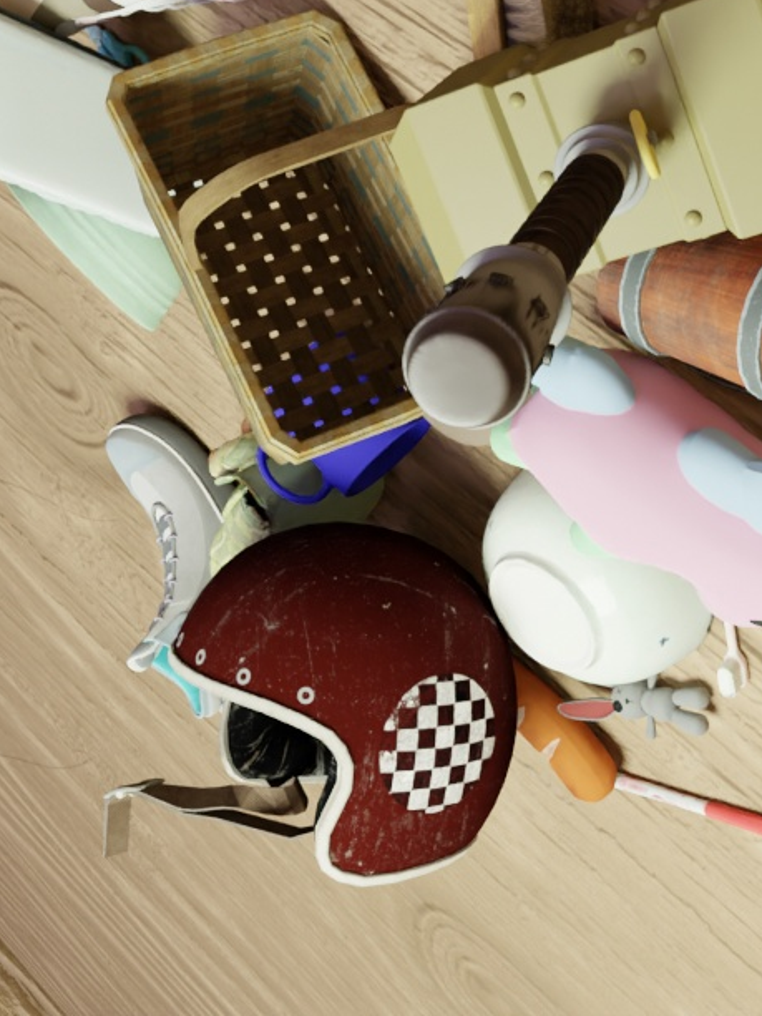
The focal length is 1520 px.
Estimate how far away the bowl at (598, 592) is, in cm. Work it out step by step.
Opposite edges: (489, 514), (691, 653)
Actual span ≈ 15.1 cm
Span in pixels = √((691 - 489)² + (653 - 514)²) = 245 px
Depth = focal length × actual span / span in pixels = 1520 × 15.1 / 245 = 93.7 cm
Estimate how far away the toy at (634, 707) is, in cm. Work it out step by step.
Opposite edges: (557, 709), (707, 708)
Actual span ≈ 9.7 cm
Span in pixels = √((707 - 557)² + (709 - 708)²) = 150 px
Depth = focal length × actual span / span in pixels = 1520 × 9.7 / 150 = 98.3 cm
